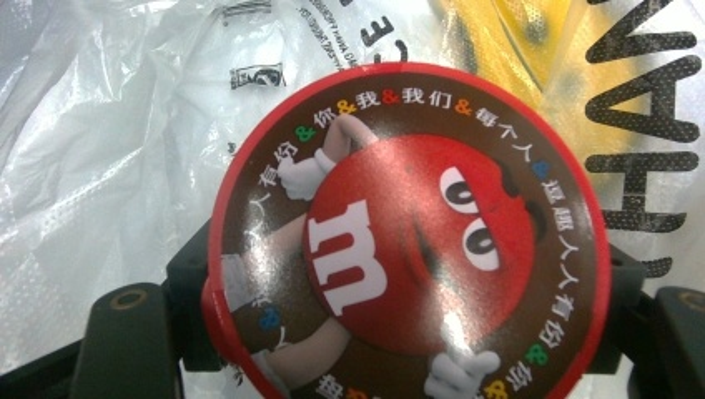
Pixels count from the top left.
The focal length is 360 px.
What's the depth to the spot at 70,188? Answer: 8.8 centimeters
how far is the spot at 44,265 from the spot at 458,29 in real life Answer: 15.4 centimeters
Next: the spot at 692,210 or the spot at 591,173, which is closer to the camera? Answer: The spot at 692,210
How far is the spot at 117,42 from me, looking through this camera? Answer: 10.4 centimeters
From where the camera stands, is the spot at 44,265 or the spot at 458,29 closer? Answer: The spot at 44,265
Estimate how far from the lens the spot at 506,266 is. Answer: 5.1 centimeters
